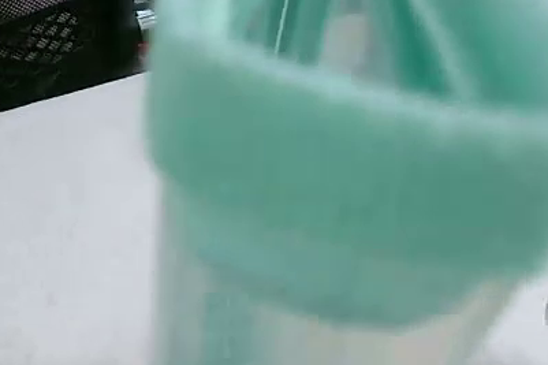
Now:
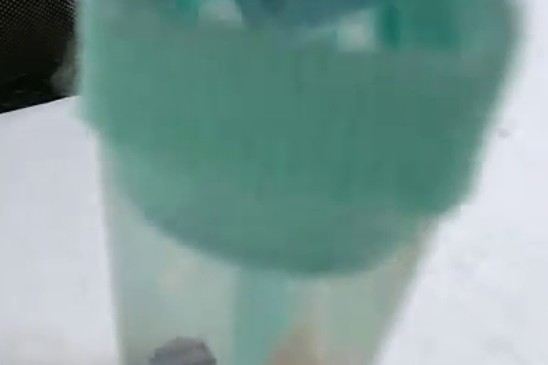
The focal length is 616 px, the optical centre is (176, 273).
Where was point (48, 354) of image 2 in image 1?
[21, 363]
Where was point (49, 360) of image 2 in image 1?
out of view
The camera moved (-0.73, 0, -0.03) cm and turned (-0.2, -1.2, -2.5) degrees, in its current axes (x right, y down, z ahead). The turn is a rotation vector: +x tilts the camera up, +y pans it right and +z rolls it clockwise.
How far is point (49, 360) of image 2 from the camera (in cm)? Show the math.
Same point in image 1: out of view, so can't triangulate
Depth by eye ≈ 28.1 cm
